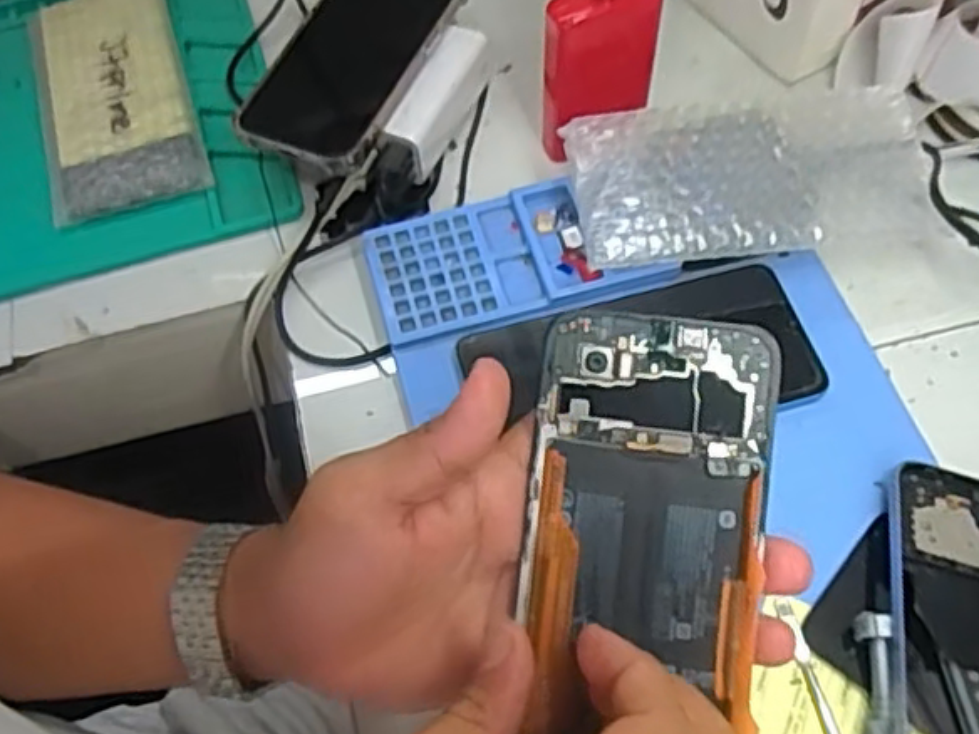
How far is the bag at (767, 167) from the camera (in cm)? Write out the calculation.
Endpoints: (572, 196), (923, 160)
Actual size ≈ 17.3 cm
Size in pixels = sqrt((923 - 572)^2 + (196 - 160)^2) = 353 px
Focal length ≈ 940 px
Distance from the camera = focal length * actual size / size in pixels = 940 * 17.3 / 353 = 46.1 cm
